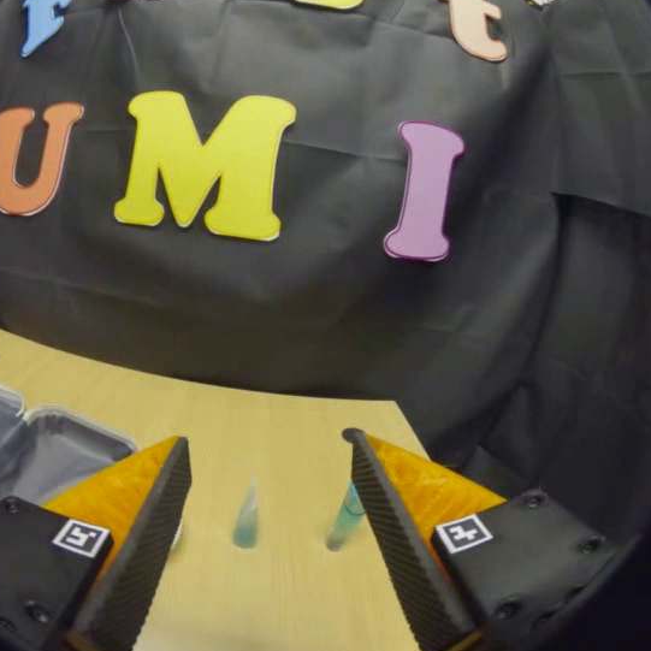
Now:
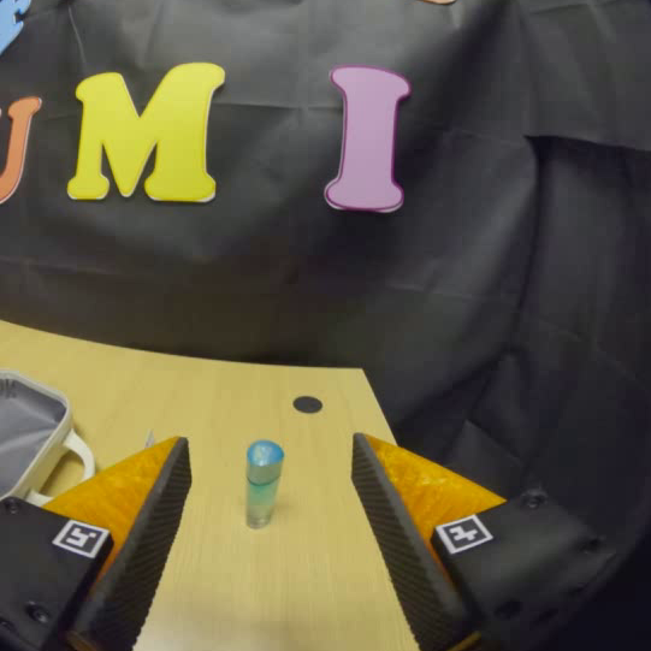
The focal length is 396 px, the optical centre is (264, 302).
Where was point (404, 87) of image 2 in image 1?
[460, 145]
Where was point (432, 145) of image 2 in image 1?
[475, 199]
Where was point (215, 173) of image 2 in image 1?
[280, 213]
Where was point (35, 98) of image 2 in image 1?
[76, 105]
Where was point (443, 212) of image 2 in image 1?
[478, 261]
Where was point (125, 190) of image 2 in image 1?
[182, 220]
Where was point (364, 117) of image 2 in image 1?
[424, 173]
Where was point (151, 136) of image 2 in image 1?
[214, 167]
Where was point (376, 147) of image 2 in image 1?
[432, 202]
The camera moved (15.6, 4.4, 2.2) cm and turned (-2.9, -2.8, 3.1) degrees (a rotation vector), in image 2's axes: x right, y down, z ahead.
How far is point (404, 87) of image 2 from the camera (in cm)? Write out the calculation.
Match in image 1: (460, 145)
Lens distortion: too large to triangulate
Estimated depth ≈ 70.0 cm
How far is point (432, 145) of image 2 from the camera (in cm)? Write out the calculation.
Match in image 1: (475, 199)
Lens distortion: too large to triangulate
Estimated depth ≈ 75.3 cm
